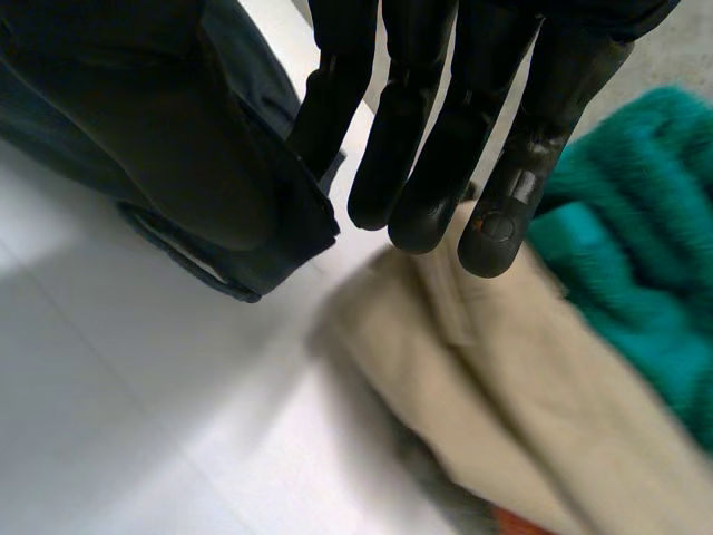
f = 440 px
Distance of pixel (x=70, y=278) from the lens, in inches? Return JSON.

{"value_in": 7}

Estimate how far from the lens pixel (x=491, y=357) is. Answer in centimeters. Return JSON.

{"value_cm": 19}

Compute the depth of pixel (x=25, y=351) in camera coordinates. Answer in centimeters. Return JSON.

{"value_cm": 14}

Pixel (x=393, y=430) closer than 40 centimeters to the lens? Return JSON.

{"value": true}

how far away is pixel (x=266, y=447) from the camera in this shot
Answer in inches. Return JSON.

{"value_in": 8}

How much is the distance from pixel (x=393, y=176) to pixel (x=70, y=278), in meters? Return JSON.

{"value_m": 0.13}

